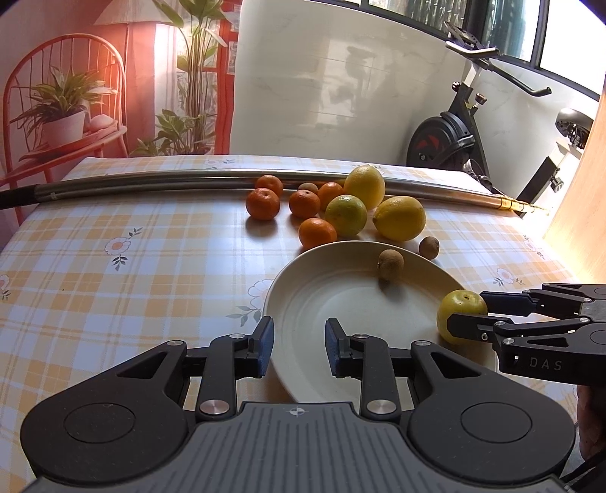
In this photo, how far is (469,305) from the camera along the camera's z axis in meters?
0.191

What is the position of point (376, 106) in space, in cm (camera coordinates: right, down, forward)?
(42.6, -81.2, 134.7)

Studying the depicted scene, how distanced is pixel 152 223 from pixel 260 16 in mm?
1243

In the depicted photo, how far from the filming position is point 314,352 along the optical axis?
7.80 inches

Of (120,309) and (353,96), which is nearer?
(120,309)

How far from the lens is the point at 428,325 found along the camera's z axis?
0.750ft

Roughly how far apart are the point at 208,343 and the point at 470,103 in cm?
135.9

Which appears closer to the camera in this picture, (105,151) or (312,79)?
(105,151)

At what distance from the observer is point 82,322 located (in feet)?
0.601

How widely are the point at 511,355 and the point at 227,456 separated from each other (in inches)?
6.19

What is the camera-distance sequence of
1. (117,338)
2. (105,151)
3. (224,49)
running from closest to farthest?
1. (117,338)
2. (105,151)
3. (224,49)

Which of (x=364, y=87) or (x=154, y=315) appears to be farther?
(x=364, y=87)

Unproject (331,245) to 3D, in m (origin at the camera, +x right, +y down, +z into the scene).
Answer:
(0.031, -0.010, 0.260)

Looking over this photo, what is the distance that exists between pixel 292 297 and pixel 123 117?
2.820ft

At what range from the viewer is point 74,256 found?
0.235 meters

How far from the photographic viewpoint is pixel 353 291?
25.2 centimetres

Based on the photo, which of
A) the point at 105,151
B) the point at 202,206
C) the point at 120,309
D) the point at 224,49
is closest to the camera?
the point at 120,309

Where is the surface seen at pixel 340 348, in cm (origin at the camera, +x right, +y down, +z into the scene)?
(1.7, 3.6, 10.6)

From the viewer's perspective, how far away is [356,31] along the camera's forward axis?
1.052 m

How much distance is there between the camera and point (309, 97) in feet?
4.156

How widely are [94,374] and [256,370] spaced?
152 millimetres

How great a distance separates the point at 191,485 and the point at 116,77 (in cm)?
95.5

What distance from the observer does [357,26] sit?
1034 mm
